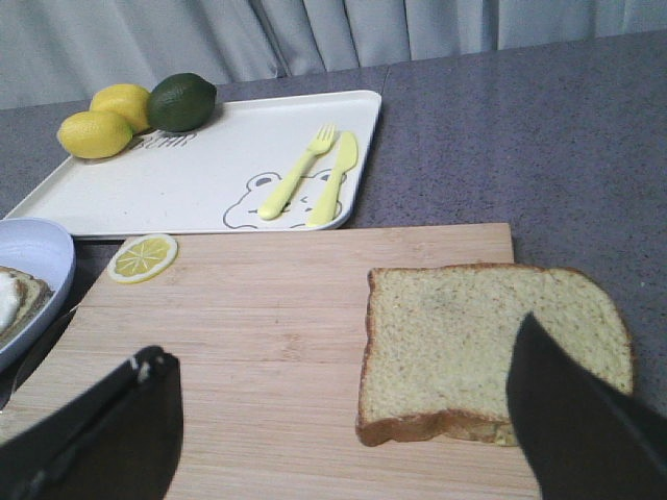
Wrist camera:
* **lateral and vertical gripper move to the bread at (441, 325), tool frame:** 2.4 in right / 3.3 in down
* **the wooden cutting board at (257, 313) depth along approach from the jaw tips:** 8.7 in
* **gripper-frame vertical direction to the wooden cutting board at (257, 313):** down
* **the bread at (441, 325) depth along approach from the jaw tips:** 6.6 in
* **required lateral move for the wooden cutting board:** left
